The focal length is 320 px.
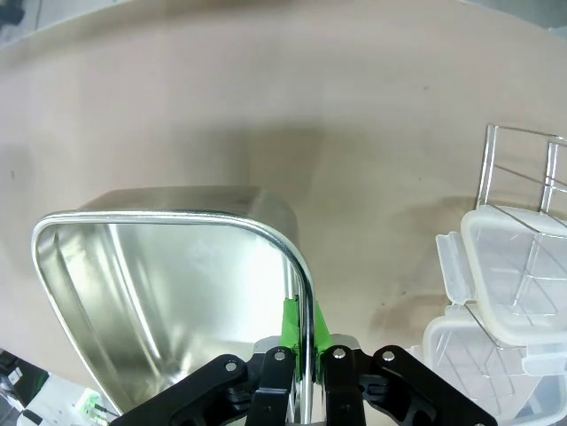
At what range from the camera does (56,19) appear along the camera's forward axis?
0.877 ft

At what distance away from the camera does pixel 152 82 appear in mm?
283

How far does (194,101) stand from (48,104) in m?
0.207

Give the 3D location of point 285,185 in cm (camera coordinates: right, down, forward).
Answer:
(0.3, -3.4, 30.1)

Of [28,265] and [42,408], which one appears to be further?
[42,408]

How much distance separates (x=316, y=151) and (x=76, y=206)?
29.5 centimetres

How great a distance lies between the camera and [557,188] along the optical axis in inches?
10.20

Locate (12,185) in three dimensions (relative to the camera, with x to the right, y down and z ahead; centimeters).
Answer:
(-39.3, -5.2, 34.6)

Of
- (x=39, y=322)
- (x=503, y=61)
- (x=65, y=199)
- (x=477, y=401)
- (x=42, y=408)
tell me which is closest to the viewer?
(x=503, y=61)

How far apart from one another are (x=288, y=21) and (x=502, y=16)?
0.218 metres

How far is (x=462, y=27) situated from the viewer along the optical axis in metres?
0.230

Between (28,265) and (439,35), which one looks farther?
(28,265)

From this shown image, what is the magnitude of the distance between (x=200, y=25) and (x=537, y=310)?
1.667ft

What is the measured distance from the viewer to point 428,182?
0.282 metres

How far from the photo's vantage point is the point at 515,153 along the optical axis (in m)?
0.259

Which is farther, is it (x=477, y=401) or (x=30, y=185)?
(x=477, y=401)

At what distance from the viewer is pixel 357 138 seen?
27.9 cm

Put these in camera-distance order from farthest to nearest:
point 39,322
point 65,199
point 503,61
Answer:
1. point 39,322
2. point 65,199
3. point 503,61

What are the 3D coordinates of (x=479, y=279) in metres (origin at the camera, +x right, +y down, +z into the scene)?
(0.138, 0.041, 0.193)

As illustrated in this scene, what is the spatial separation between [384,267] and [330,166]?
0.117m

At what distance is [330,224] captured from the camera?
0.308 m

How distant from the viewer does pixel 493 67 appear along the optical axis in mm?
237

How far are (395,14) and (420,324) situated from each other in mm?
326
